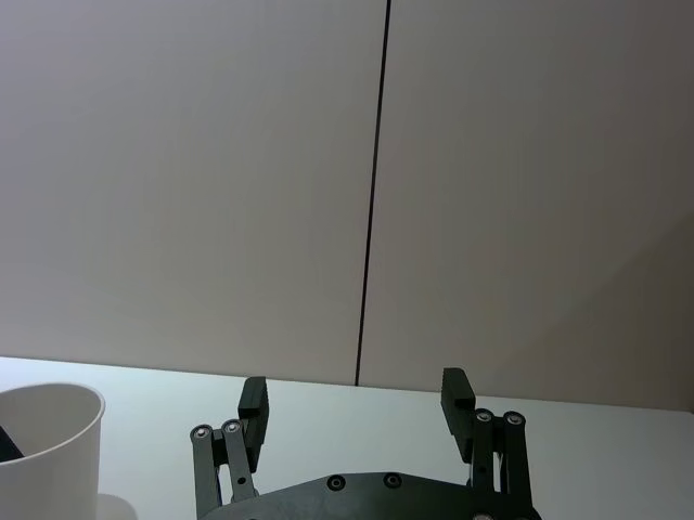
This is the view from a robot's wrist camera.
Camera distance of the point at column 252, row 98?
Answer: That's 46.0 cm.
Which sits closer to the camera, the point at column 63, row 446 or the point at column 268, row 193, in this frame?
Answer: The point at column 63, row 446.
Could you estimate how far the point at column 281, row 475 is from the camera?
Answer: It's about 39.6 cm away.
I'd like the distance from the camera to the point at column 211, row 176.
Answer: I'd say 48.4 cm.
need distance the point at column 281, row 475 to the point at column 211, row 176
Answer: Around 32.3 cm, point to point.
